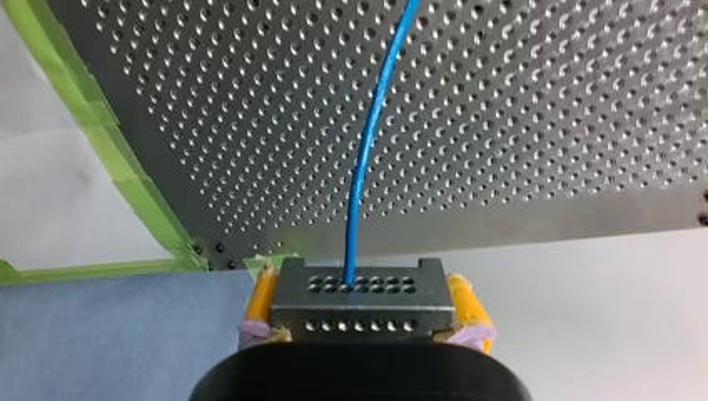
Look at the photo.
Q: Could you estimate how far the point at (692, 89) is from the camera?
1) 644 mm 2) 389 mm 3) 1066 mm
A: 2) 389 mm
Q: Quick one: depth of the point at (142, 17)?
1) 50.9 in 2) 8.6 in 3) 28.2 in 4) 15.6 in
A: 4) 15.6 in
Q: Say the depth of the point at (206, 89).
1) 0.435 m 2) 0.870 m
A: 1) 0.435 m
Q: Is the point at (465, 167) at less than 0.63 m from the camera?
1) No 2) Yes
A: 2) Yes
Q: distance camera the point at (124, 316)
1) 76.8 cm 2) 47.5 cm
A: 1) 76.8 cm
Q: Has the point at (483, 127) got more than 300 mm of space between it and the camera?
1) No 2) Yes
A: 2) Yes
